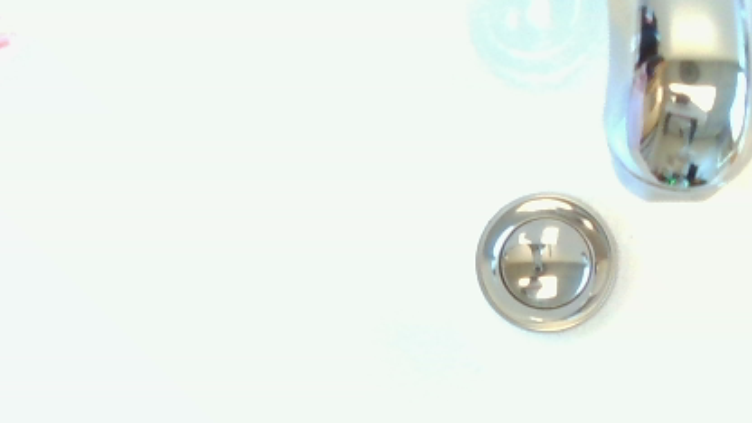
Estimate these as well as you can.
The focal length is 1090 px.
1. Tell me how wide the round silver drain is. Give it in metres. Tell me briefly.
The real width of the round silver drain is roughly 0.050m.
